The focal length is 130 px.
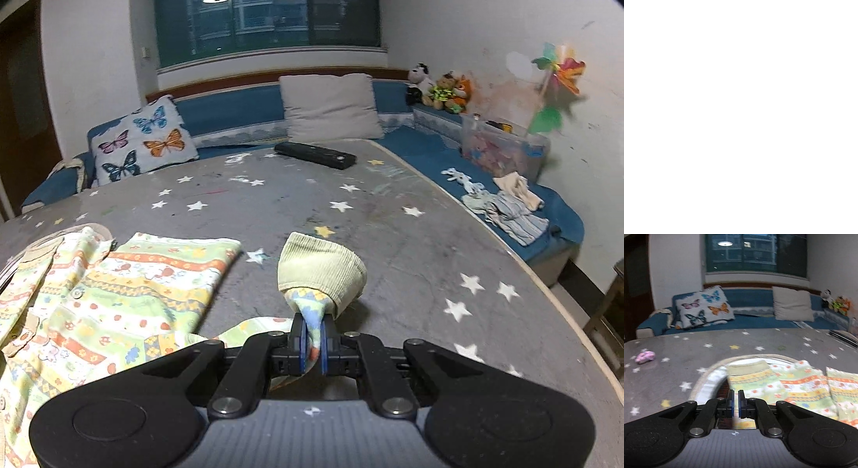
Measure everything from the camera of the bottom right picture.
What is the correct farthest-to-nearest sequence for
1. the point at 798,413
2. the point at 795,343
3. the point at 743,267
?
the point at 743,267, the point at 795,343, the point at 798,413

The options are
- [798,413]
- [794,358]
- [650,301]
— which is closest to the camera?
[798,413]

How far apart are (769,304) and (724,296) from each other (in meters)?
0.631

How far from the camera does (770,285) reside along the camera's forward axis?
1.934 m

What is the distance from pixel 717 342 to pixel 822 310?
204.0 cm

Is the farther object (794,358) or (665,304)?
(665,304)

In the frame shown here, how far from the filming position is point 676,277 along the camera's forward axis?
5.010 feet

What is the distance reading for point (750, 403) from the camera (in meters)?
0.104

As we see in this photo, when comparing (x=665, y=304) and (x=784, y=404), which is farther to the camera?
(x=665, y=304)

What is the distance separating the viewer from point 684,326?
1320 millimetres

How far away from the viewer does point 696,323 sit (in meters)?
1.349

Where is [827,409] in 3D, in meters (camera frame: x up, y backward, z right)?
(-0.110, -0.202, 0.170)

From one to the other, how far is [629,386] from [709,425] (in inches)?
12.69

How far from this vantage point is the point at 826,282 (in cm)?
177.4

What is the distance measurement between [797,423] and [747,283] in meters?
2.113

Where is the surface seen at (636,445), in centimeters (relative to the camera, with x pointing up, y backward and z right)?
(-4.1, -3.3, -4.6)

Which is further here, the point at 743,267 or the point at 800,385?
the point at 743,267

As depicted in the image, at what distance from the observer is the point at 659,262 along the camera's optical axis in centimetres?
133.6

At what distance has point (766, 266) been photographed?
7.217ft

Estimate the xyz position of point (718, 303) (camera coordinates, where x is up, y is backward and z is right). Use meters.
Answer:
(0.561, -1.479, -0.258)

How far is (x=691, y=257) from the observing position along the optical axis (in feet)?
4.673

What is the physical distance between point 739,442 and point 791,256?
303.3 centimetres

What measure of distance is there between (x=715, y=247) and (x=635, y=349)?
8.045ft
